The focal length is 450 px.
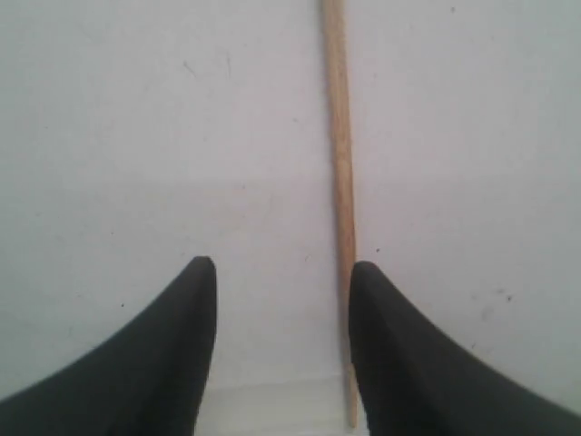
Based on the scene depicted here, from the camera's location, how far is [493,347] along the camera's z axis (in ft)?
0.78

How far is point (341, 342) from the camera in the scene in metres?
0.23

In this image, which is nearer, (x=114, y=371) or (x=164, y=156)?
(x=114, y=371)

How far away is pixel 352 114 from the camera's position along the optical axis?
17.9cm

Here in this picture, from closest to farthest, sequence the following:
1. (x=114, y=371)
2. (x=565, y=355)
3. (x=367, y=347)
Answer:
(x=114, y=371)
(x=367, y=347)
(x=565, y=355)

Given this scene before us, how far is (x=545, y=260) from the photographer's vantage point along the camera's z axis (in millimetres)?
220

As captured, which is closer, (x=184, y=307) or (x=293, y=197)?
(x=184, y=307)

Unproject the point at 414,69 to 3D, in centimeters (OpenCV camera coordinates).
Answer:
(4.9, -5.0, 17.6)

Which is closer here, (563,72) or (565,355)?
(563,72)

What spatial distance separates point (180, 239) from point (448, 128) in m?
0.12

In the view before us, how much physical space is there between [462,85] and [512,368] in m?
0.16

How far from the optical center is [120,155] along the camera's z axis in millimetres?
176

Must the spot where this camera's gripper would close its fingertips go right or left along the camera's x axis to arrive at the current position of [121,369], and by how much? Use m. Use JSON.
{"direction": "left", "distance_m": 0.027}

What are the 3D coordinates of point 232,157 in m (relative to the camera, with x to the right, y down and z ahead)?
(-0.023, -0.017, 0.180)

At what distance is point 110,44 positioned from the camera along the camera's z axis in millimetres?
160

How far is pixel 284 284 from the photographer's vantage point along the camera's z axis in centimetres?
20.7

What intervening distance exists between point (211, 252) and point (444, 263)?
0.357 feet

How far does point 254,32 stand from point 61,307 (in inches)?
5.66

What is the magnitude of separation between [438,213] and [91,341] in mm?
169

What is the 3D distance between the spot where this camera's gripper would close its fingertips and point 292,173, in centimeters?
7.7

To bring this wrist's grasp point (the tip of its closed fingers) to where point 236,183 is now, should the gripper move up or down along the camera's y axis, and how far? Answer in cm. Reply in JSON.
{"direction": "up", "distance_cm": 3.8}

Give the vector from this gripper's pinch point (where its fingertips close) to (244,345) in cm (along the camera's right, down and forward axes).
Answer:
(-2.1, 4.0, 9.8)

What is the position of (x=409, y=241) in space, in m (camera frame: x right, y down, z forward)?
(0.055, 0.019, 0.206)

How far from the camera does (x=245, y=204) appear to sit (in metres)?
0.19

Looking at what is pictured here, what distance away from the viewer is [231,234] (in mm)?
194

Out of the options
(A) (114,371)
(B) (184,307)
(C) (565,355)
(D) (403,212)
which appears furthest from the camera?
(C) (565,355)

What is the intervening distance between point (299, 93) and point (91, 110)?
0.08 m
